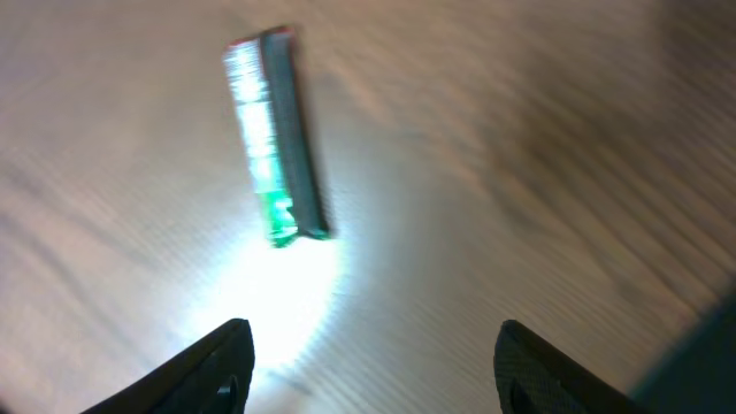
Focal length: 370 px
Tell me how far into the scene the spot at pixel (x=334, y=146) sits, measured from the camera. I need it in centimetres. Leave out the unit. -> 24.0
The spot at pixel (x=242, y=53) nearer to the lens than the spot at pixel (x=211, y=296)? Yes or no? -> yes
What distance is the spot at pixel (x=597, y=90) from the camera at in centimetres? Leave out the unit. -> 21.0
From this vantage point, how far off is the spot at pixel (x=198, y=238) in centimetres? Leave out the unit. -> 26.5
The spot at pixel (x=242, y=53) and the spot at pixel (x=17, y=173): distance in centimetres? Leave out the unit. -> 21.5
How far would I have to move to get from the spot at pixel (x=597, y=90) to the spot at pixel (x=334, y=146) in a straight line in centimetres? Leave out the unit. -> 15.7
